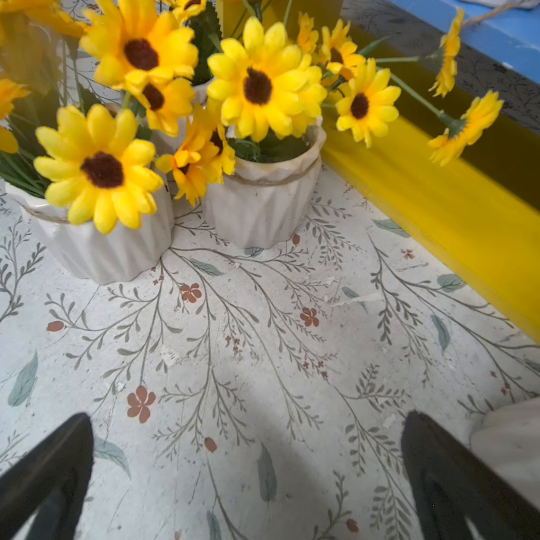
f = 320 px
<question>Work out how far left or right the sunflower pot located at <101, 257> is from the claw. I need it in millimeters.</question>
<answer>left: 102 mm</answer>
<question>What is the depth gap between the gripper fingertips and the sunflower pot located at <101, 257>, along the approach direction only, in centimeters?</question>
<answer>12.2 cm</answer>
